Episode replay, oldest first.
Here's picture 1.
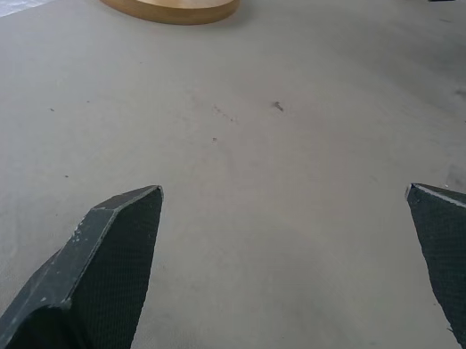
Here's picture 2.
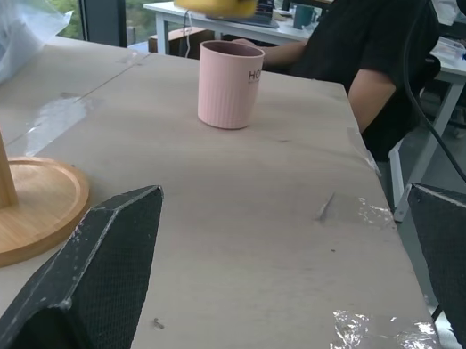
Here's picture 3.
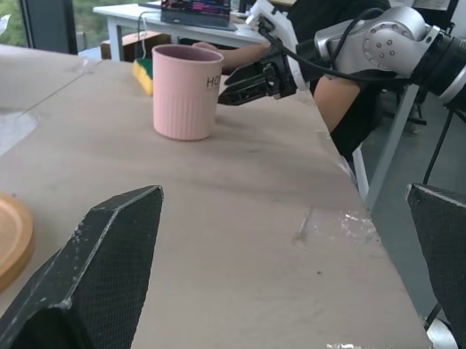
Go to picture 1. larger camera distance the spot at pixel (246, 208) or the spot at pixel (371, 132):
the spot at pixel (371, 132)
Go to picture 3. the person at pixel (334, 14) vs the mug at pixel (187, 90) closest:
the mug
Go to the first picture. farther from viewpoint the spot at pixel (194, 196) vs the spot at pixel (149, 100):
the spot at pixel (149, 100)
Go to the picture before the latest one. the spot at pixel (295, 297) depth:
233 millimeters
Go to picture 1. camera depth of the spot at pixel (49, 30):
215 millimeters
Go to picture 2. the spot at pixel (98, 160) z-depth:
349 millimeters
